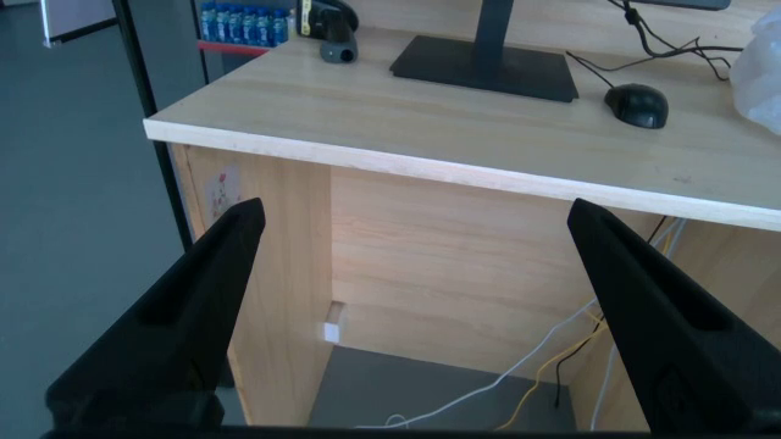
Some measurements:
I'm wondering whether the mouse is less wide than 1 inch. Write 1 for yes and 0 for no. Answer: 0
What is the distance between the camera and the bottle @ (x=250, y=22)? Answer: 51.9 inches
